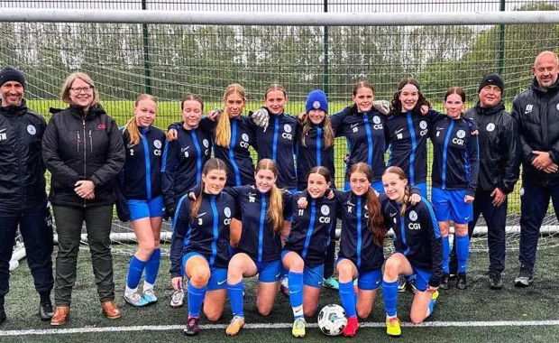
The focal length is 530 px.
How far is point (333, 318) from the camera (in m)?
3.801
